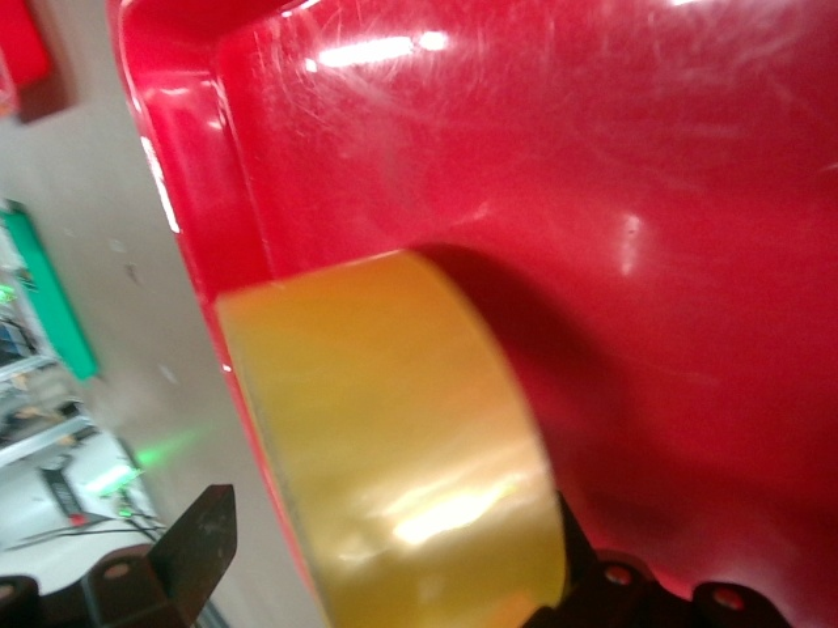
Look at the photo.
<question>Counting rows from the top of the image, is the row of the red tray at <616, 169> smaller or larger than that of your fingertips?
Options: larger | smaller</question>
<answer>smaller</answer>
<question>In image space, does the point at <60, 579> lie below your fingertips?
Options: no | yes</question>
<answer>yes</answer>
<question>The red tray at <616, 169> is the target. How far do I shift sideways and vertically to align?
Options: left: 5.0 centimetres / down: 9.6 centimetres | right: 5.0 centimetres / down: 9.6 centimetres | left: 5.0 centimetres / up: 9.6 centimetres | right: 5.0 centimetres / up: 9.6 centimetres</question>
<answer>right: 5.0 centimetres / up: 9.6 centimetres</answer>
